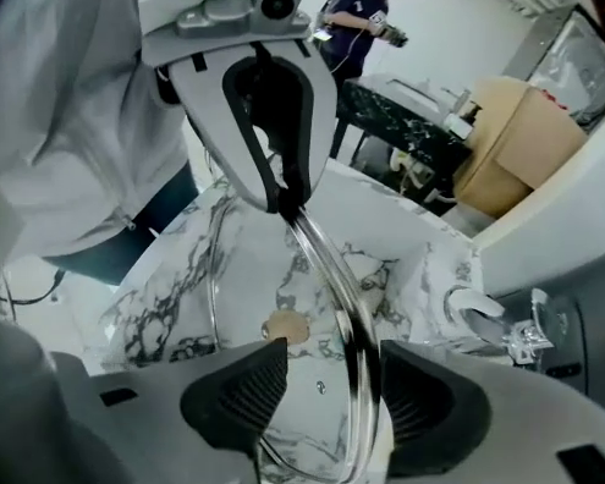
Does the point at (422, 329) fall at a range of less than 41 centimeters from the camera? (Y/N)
Y
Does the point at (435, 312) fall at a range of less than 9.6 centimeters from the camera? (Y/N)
N
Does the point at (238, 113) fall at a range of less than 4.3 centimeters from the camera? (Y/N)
N
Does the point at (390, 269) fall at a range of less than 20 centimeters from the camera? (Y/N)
N
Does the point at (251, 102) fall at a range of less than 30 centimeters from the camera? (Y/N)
Y
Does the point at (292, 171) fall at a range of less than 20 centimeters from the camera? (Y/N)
Y
